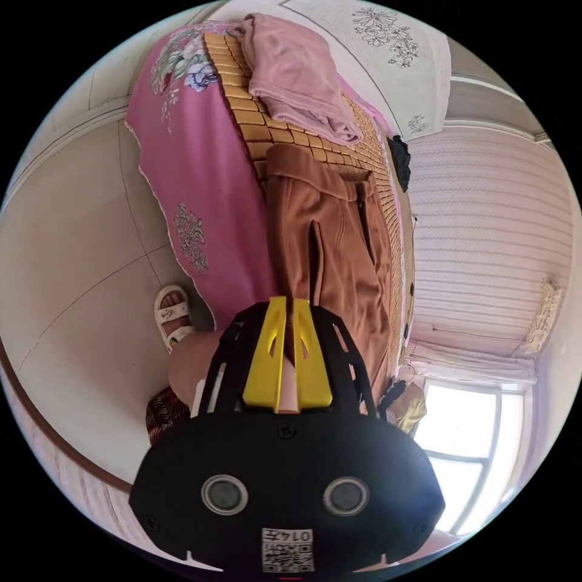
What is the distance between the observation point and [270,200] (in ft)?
0.542

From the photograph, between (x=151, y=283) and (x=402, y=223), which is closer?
(x=151, y=283)

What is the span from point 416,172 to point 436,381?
2924 mm

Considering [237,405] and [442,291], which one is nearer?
[237,405]

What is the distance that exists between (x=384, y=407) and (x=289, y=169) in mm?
1329

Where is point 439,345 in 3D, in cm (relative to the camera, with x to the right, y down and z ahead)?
(243.2, 80.2, 214.5)

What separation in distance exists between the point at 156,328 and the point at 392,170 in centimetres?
161.8

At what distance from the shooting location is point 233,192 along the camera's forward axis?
6.36 inches

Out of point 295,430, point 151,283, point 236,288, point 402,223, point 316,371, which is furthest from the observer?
point 402,223

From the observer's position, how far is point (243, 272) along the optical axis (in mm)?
203

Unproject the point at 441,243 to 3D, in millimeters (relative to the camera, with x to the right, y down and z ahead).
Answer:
(1827, -660, 1566)

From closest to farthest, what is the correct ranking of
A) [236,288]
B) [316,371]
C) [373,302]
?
[316,371] → [236,288] → [373,302]

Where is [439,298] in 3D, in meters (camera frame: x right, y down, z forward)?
(2.058, 0.023, 1.888)

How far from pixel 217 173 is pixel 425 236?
2.379 meters

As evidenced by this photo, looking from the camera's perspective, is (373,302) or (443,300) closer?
(373,302)

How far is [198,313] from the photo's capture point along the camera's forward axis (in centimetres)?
62.6

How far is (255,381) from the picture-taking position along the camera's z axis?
67 mm

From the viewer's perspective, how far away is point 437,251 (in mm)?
1652

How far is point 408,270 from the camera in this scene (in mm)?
1342

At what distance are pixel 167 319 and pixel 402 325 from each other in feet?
5.339

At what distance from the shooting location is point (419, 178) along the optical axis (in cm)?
134.8

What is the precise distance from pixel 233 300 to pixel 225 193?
6.14 inches

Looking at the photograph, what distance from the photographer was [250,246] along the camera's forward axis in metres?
0.190
